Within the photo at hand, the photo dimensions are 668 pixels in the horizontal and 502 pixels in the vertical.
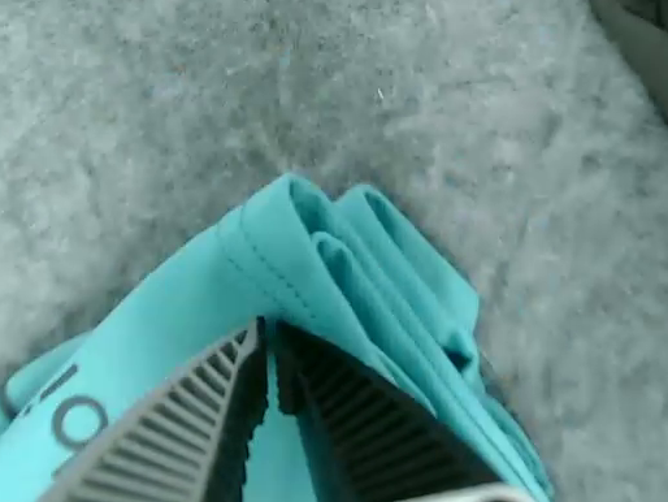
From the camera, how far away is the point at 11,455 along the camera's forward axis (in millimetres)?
126

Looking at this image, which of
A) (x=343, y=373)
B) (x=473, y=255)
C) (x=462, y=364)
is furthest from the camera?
(x=473, y=255)

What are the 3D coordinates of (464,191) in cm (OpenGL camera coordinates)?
(3.6, 1.6, -16.2)

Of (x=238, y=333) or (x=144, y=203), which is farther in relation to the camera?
(x=144, y=203)

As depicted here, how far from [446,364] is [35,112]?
12.6cm

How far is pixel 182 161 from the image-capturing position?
15.8 cm

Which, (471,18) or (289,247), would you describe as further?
(471,18)

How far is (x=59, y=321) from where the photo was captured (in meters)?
0.159

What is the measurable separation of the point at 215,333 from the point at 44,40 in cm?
9.5

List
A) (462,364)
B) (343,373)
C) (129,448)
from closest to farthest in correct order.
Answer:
1. (129,448)
2. (343,373)
3. (462,364)

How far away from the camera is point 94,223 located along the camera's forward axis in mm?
158

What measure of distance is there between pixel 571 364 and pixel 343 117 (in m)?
0.093

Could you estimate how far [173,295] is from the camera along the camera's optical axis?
13.1 cm

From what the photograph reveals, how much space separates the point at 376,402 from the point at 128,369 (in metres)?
0.061

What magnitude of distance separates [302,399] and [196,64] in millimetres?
97

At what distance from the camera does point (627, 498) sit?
17.0 cm

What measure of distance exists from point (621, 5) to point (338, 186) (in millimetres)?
88

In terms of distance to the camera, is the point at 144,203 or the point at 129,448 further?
the point at 144,203

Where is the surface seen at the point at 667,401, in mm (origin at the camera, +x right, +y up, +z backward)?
(92, -41, -169)

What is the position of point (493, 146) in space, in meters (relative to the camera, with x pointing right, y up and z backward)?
(0.043, 0.029, -0.161)

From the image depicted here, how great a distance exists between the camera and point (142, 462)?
0.282 ft

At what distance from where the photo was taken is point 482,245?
6.42 inches

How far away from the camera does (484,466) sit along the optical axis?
0.282ft
